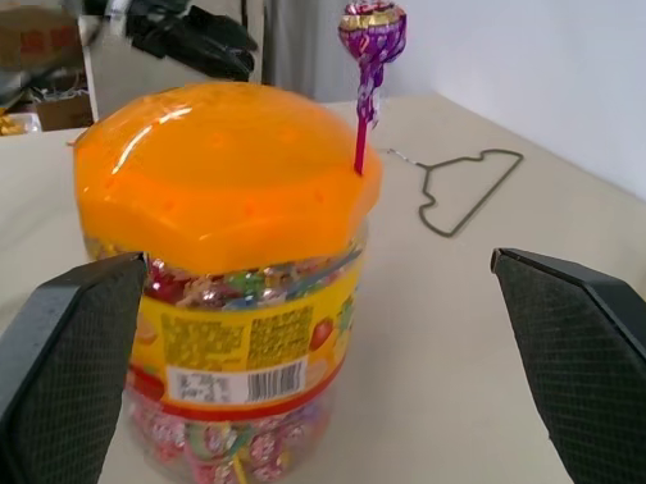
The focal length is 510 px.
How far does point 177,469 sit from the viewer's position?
288 mm

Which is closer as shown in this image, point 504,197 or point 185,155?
point 185,155

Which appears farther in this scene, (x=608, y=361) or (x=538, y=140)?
(x=538, y=140)

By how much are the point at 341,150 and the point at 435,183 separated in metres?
0.42

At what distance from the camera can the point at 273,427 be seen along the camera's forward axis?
268mm

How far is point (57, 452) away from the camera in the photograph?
0.06m

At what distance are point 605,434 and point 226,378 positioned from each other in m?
0.19

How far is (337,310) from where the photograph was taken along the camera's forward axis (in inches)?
9.72

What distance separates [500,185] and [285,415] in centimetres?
48.0

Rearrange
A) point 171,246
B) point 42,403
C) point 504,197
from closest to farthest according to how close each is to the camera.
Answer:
point 42,403 → point 171,246 → point 504,197

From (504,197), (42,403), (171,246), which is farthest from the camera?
(504,197)

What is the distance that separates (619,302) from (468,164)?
64.7 cm

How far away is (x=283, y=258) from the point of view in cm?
20.3

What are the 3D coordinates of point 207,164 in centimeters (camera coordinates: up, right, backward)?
(3.1, -4.7, -19.9)

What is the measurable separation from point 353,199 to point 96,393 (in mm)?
157

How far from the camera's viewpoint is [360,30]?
7.63 inches

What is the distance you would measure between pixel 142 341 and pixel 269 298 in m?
0.06

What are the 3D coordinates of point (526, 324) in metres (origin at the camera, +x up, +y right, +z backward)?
(-0.015, 0.037, -0.093)

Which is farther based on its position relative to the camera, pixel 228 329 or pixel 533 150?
pixel 533 150

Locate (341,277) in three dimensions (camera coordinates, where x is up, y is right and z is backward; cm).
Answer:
(-1.6, 0.8, -23.6)

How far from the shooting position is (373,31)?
19.3 centimetres

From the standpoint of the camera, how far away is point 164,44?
35.2 cm

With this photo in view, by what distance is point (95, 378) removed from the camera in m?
0.07
